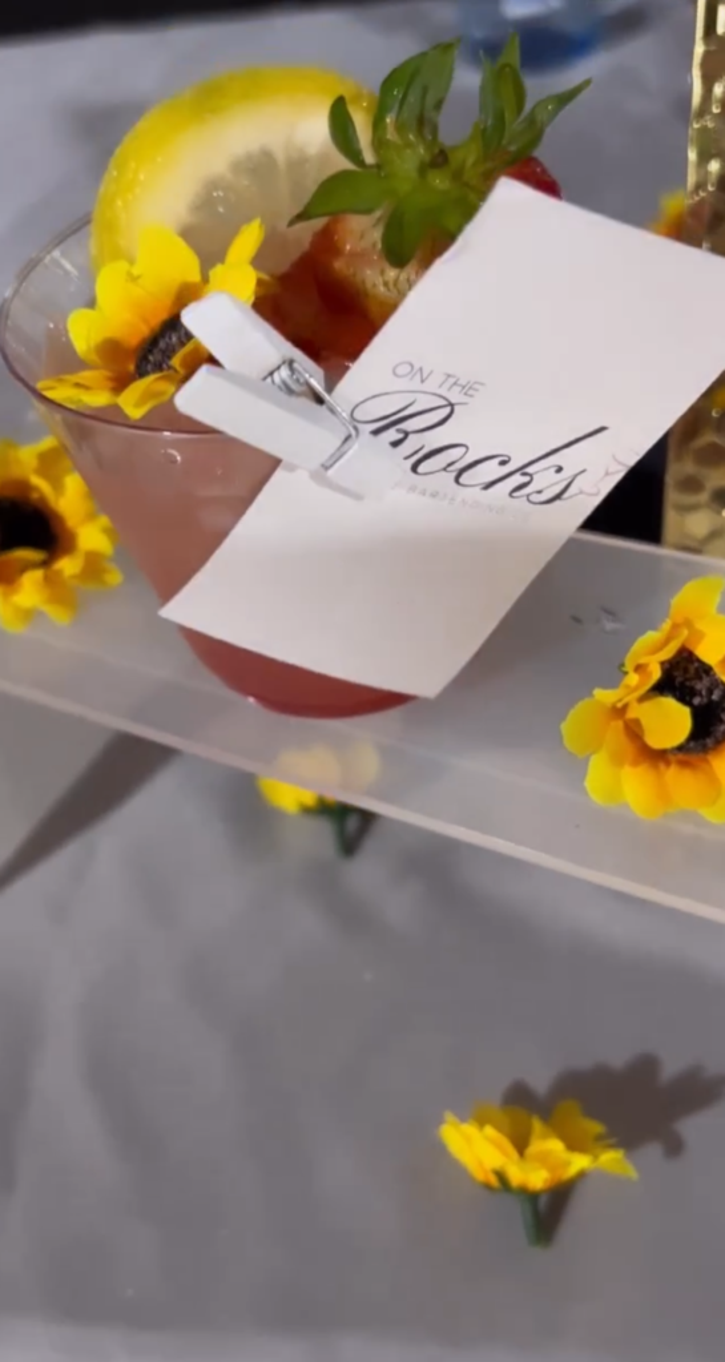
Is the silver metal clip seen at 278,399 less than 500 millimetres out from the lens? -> Yes.
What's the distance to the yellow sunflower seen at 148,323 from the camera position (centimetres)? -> 33.5
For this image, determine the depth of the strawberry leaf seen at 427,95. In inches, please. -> 12.9
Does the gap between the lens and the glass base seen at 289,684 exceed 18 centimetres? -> Yes.
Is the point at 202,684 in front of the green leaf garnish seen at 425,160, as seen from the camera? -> No.
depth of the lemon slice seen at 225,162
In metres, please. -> 0.353
